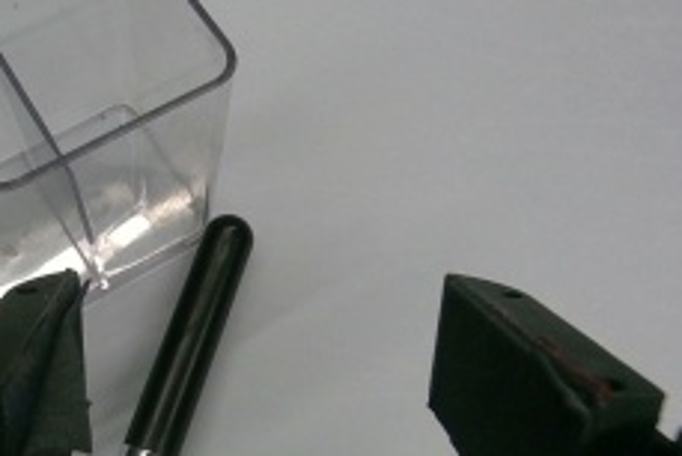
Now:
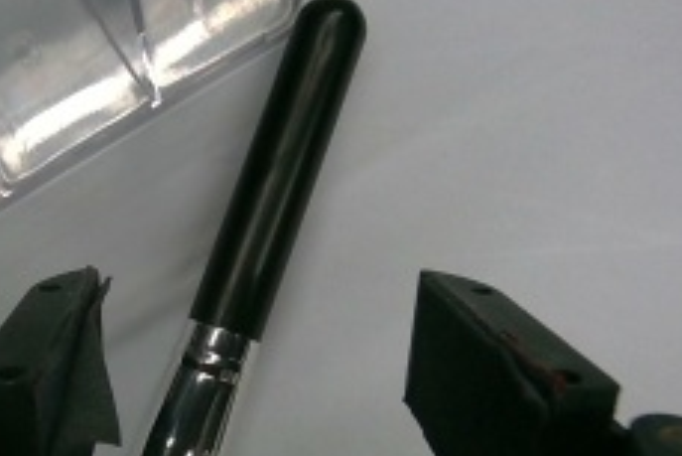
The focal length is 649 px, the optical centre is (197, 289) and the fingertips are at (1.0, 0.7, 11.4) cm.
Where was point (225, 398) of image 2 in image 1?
out of view
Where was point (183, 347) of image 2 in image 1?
out of view
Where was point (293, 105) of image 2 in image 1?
[201, 289]
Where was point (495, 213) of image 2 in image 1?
[356, 366]
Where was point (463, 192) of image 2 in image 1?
[330, 351]
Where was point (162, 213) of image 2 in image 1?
[105, 366]
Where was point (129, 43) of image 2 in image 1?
[82, 237]
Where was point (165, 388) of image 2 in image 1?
out of view
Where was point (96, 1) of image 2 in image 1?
[57, 203]
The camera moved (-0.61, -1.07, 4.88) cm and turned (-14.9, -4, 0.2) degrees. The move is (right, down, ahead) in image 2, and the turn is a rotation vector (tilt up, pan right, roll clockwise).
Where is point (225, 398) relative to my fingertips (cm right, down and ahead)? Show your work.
Match in image 1: out of view, so can't triangulate
Estimated depth ~ 13.4 cm
Right of the camera = (x - centre x) * depth / focal length = (225 - 197) * 13.4 / 649 = 0.6 cm
Down from the camera = (y - centre y) * depth / focal length = (398 - 289) * 13.4 / 649 = 2.3 cm
Offset = (right, down, depth) - fingertips = (0.6, 2.3, 13.4) - (1.0, 0.7, 11.4) = (-0.4, 1.6, 2.0) cm
Is that point where the fingertips would close? no
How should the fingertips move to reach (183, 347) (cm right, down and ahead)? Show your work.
Match in image 1: out of view, so can't triangulate
Estimated depth ~ 13.5 cm
Right of the camera = (x - centre x) * depth / focal length = (183 - 197) * 13.5 / 649 = -0.3 cm
Down from the camera = (y - centre y) * depth / focal length = (347 - 289) * 13.5 / 649 = 1.2 cm
Offset = (right, down, depth) - fingertips = (-0.3, 1.2, 13.5) - (1.0, 0.7, 11.4) = (-1.3, 0.5, 2.1) cm
Is that point where the fingertips would close? no
